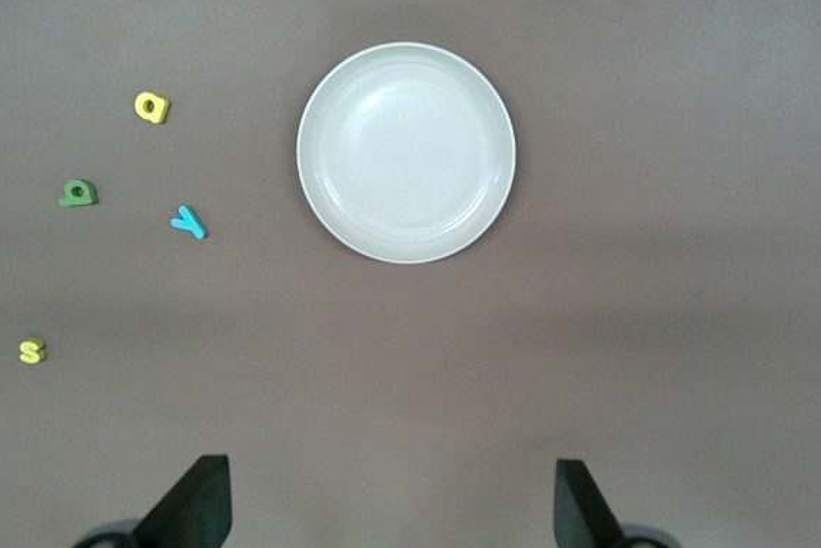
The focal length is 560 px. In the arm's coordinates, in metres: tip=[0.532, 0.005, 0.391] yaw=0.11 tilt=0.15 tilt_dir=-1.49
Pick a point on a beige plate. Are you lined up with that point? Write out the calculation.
Beige plate: pixel (406, 153)
Where the gripper would land: (420, 226)
Error right in the image ≈ -0.011 m
Error up in the image ≈ 0.070 m
Image right, in the arm's axes = (cos(yaw), sin(yaw)) = (cos(0.11), sin(0.11)) = (0.994, 0.110)
Image up, in the arm's axes = (-sin(yaw), cos(yaw)) = (-0.110, 0.994)
Move = error right × image right + error up × image up = -0.011 × (0.994, 0.110) + 0.070 × (-0.110, 0.994) = (-0.019, 0.068) m
New position = tip + move = (0.532, 0.005) + (-0.019, 0.068) = (0.513, 0.073) m
Length of the move = √((-0.019)² + 0.068²) = 0.071 m
Lined up (within 0.02 m)? 0.071 ≥ 0.02, so no
